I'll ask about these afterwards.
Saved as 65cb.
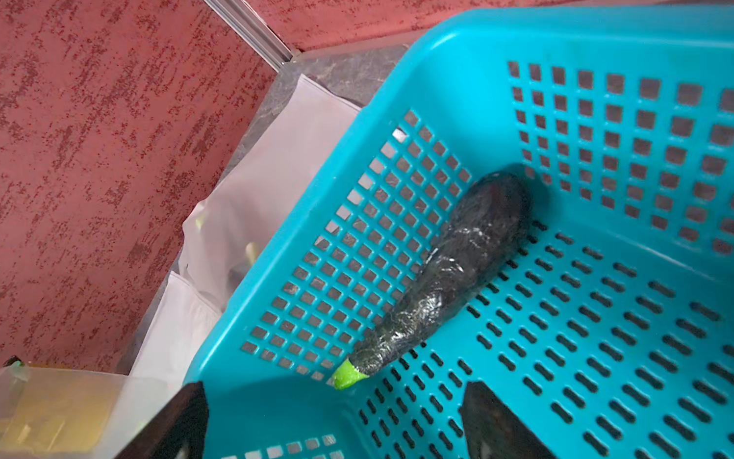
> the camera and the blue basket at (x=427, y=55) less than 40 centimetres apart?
yes
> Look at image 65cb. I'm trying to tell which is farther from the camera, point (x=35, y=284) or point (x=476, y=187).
point (x=35, y=284)
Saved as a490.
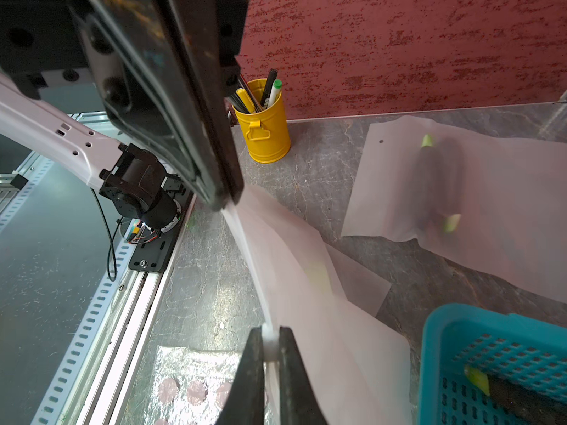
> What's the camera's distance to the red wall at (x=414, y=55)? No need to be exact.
approximately 46 centimetres
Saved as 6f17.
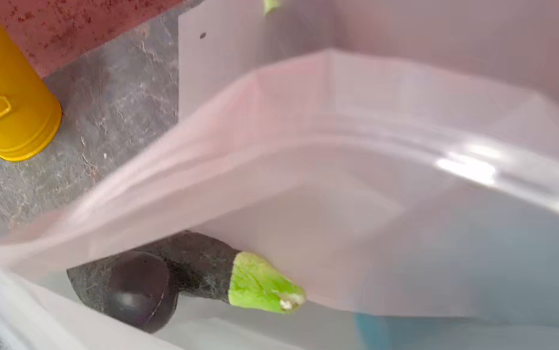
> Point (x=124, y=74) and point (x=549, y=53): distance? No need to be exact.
approximately 37 centimetres
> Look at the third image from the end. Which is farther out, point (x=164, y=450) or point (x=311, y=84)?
point (x=311, y=84)
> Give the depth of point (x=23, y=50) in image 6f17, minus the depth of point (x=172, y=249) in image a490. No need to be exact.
7 centimetres
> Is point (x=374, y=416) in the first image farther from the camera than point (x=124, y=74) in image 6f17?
no
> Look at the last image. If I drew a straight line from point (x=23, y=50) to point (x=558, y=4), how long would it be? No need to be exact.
approximately 55 centimetres
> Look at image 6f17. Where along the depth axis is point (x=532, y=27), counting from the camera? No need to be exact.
approximately 41 centimetres
